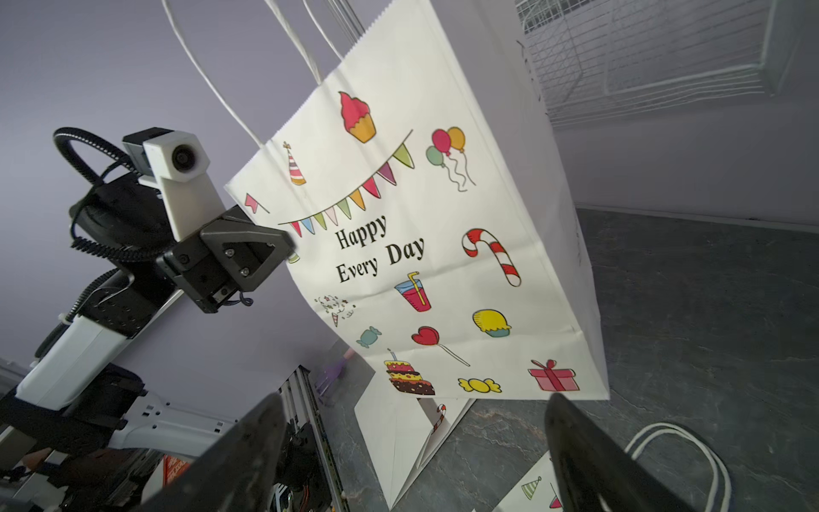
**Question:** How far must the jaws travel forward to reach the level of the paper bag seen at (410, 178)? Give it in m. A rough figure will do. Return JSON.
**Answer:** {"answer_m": 0.09}

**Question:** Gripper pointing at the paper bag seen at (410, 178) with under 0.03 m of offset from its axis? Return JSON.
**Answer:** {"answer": false}

